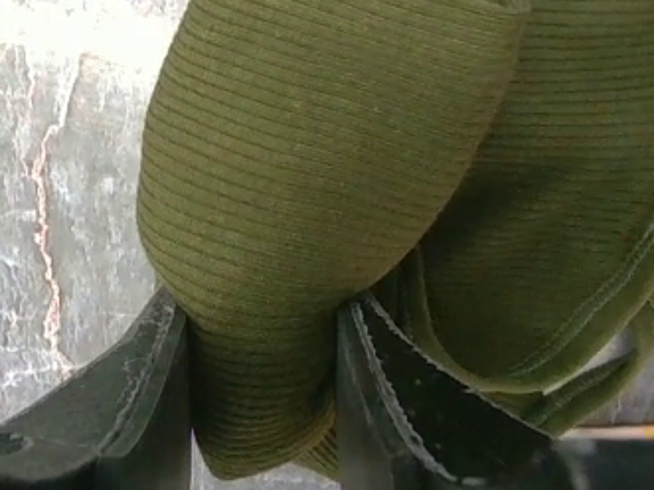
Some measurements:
Operator: From this vantage point, how far off is the point at <413, 354>, in meters? Answer in JSON.
Robot: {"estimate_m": 0.108}
Operator: In this picture, how far from the camera is the point at <85, 411>, in meters? Answer in JSON.
Robot: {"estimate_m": 0.086}
Operator: From the camera, how far is the point at <301, 445>, in meters? Answer in JSON.
Robot: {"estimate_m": 0.139}
Operator: what is distance of the point at <14, 354> to the camera
(Unit: meters) Answer in JSON.
Robot: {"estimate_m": 0.174}
Operator: Which one is less deep in the scene, the point at <186, 218> or the point at <105, 89>? Answer in JSON.
Robot: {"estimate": "point at <186, 218>"}
Operator: How far is the point at <32, 166> from me, looking through this camera, in meters? Answer in JSON.
Robot: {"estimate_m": 0.158}
Operator: How far are the point at <186, 218> and the point at <14, 354> from each other, in meters? Answer in JSON.
Robot: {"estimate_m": 0.082}
